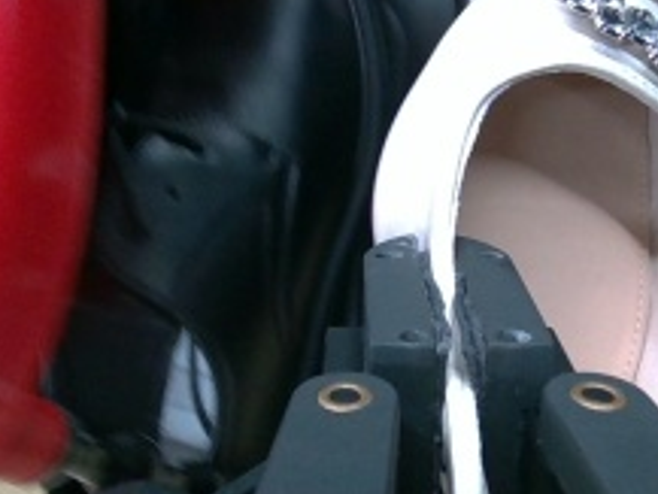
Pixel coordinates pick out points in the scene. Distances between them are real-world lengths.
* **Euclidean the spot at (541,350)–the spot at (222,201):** 0.166 meters.
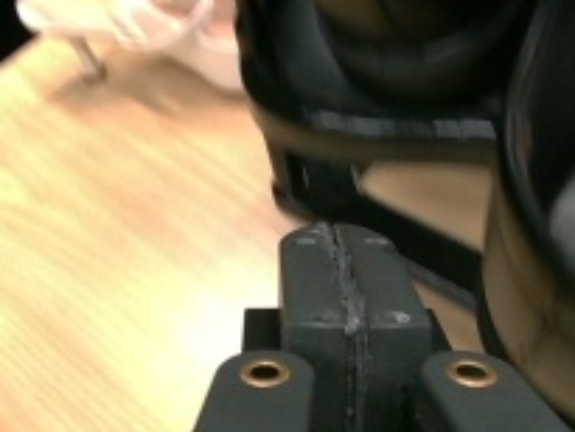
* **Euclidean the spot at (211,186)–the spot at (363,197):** 0.096 meters.
